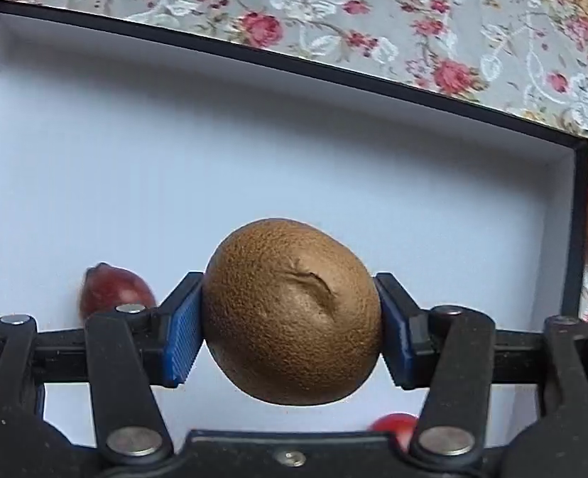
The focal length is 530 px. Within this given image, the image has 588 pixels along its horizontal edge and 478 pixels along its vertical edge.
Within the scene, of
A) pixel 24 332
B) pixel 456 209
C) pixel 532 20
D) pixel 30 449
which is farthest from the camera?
pixel 532 20

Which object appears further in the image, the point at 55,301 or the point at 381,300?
the point at 55,301

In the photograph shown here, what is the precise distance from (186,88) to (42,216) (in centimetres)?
10.1

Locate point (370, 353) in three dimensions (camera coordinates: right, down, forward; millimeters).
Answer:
(18, 27, 122)

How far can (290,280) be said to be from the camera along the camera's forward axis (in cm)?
11.6

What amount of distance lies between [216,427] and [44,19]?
0.221 m

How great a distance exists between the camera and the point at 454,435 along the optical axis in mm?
65

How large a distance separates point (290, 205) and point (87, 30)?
13.6 centimetres

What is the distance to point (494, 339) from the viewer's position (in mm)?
92

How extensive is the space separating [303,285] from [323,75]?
5.83 inches

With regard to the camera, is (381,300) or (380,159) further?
(380,159)

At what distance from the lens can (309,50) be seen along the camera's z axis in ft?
0.917

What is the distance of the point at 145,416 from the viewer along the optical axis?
2.73 inches

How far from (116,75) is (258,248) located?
0.188m

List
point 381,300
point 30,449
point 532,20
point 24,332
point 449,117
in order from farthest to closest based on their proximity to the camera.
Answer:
1. point 532,20
2. point 449,117
3. point 381,300
4. point 24,332
5. point 30,449

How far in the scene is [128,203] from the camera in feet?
0.838

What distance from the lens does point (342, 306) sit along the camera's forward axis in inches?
4.61

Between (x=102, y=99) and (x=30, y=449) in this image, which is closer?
(x=30, y=449)

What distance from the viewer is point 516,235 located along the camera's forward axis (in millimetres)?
262

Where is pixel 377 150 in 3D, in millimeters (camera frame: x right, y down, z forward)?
(43, -44, 265)

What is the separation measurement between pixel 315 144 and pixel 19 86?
0.171 metres

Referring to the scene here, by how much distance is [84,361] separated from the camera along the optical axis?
0.309 ft

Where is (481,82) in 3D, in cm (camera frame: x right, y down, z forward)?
(10.9, -8.7, 28.2)
